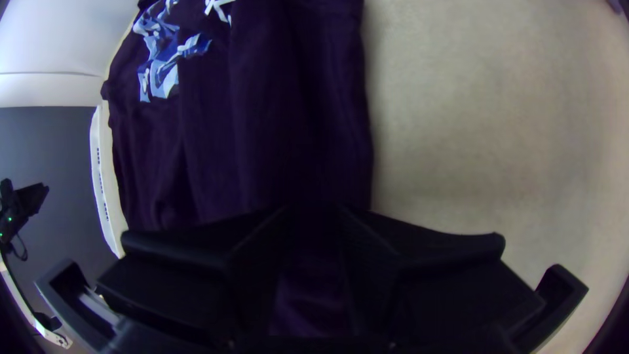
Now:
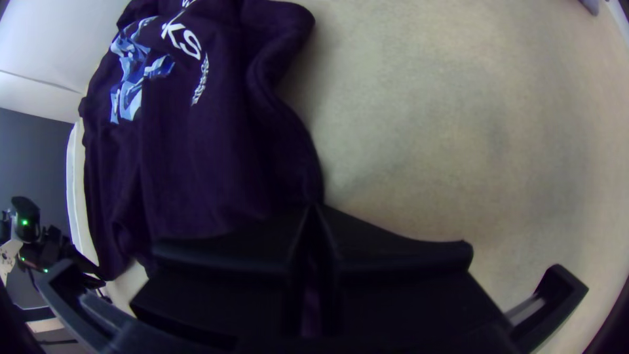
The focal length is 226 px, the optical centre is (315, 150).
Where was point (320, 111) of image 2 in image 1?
[374, 87]
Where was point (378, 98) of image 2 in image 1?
[427, 77]
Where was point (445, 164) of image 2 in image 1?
[484, 141]
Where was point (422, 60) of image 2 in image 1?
[466, 44]
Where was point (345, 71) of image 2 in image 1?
[396, 50]
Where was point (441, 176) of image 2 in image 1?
[480, 152]
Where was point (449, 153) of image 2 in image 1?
[488, 132]
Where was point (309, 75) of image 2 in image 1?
[362, 52]
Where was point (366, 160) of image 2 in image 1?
[416, 134]
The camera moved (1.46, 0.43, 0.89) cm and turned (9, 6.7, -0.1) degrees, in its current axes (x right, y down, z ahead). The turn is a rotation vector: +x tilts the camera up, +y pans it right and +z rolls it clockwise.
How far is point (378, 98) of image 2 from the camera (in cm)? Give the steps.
In image 1: (427, 77)
Lens distortion: too large to triangulate
Depth by eye ≈ 10.0 cm
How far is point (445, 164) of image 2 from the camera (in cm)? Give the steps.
In image 1: (484, 141)
Lens distortion: too large to triangulate
Depth by eye ≈ 8.8 cm
